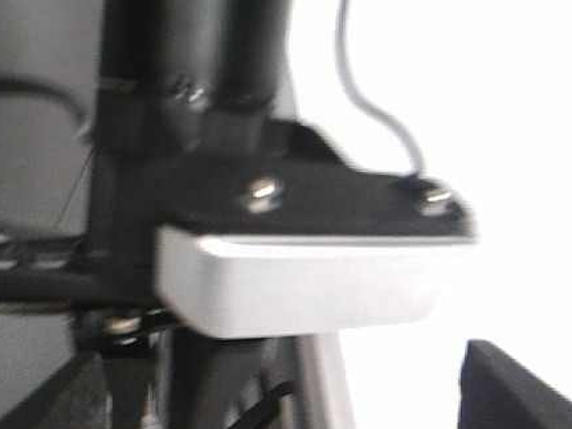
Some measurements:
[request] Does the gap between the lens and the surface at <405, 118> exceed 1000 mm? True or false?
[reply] False.
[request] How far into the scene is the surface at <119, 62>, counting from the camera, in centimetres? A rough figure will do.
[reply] 18 cm.
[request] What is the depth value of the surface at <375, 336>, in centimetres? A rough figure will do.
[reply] 43 cm.
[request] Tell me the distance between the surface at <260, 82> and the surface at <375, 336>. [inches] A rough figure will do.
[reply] 11 in.
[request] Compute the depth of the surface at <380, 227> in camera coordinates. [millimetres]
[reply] 119 mm.
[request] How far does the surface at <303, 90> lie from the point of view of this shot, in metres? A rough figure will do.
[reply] 0.61 m.
